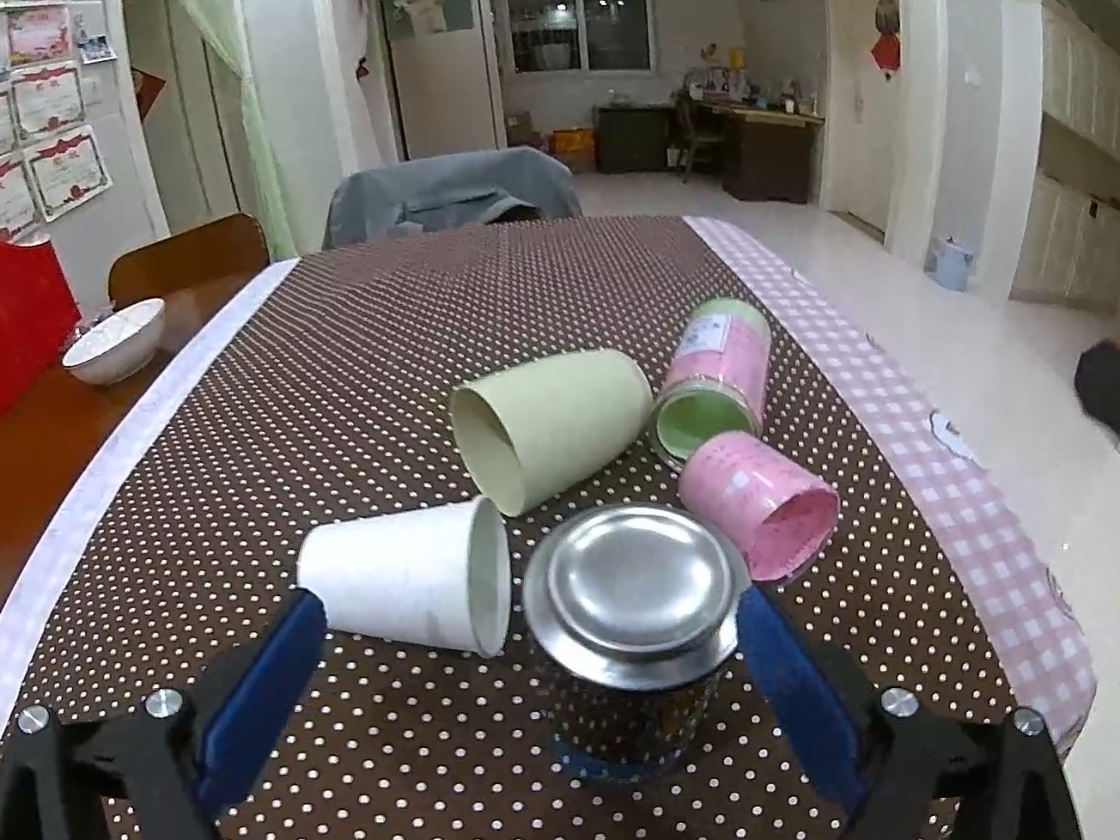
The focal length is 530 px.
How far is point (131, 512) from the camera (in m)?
0.34
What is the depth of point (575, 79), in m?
4.07
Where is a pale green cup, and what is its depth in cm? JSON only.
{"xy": [535, 426], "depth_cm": 26.8}
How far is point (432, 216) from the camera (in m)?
0.96
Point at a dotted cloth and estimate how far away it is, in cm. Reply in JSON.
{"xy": [411, 802], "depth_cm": 18.3}
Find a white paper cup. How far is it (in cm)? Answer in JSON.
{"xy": [426, 577], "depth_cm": 20.6}
